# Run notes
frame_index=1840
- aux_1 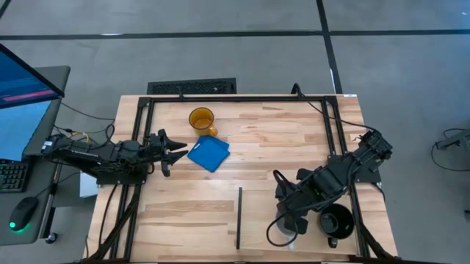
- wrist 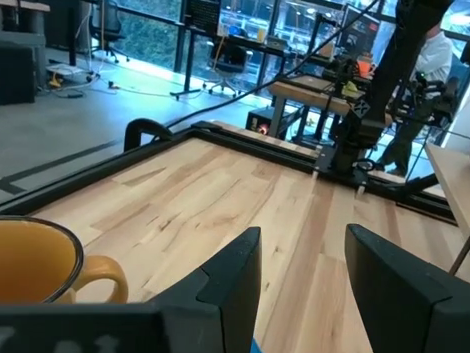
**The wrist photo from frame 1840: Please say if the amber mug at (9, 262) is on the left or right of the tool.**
left

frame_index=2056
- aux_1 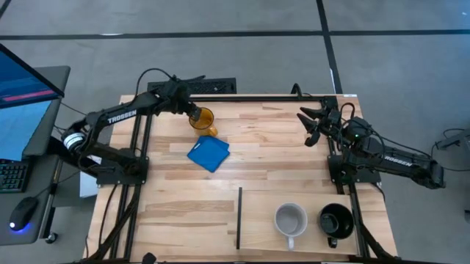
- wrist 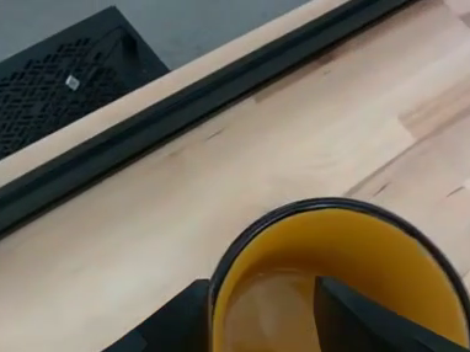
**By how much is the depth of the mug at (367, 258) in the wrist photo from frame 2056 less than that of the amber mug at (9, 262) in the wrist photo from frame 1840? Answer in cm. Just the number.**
6

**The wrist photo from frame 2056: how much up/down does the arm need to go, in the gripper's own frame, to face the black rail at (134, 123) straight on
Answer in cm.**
up 3

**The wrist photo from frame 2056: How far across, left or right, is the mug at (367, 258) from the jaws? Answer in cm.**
right 6

